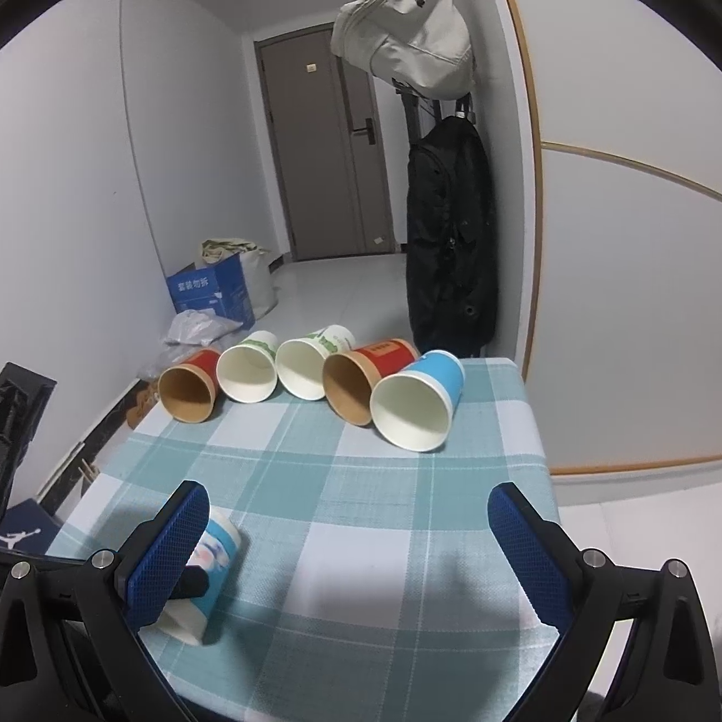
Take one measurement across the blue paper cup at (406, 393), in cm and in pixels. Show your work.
Physical size ≈ 6.7 cm
Opposite edges: (376, 384), (455, 409)
Apparent size = √((455 - 376)² + (409 - 384)²) = 83 px
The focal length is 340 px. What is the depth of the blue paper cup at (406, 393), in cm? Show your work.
Depth = focal length × physical size / apparent size = 340 × 6.7 / 83 = 27.4 cm
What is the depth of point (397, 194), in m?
2.27
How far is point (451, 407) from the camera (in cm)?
25.8
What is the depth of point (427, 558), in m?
0.20
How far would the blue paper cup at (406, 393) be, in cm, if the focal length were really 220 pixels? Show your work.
Depth = focal length × physical size / apparent size = 220 × 6.7 / 83 = 17.8 cm
